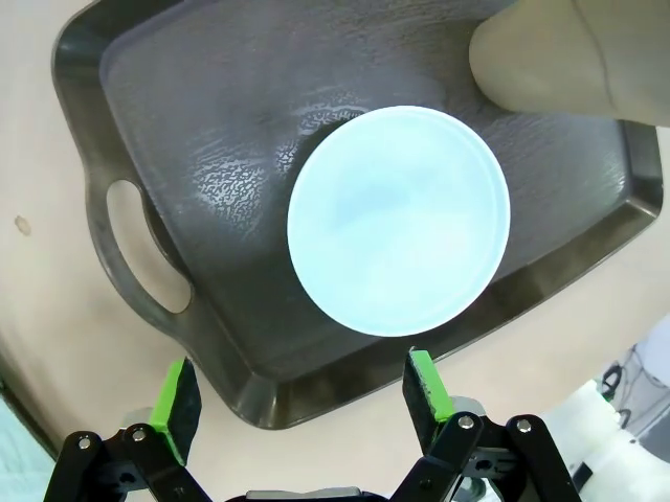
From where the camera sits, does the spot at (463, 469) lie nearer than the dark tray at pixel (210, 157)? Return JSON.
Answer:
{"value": true}
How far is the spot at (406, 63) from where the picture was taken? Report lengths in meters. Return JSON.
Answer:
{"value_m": 0.202}
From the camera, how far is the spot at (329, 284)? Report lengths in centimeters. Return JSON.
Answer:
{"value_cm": 17.8}
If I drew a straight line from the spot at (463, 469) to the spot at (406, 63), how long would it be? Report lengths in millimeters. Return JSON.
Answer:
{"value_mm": 208}
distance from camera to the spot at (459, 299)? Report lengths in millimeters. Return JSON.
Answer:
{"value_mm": 193}
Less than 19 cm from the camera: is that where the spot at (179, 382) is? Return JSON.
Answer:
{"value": true}
